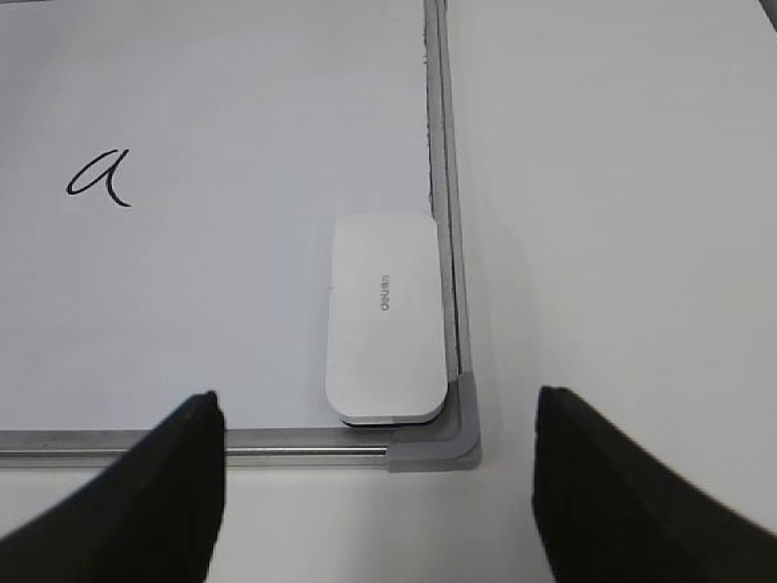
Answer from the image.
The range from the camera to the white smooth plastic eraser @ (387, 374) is 33 cm.
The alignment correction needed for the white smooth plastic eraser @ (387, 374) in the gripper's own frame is 1 cm to the right and 10 cm down.
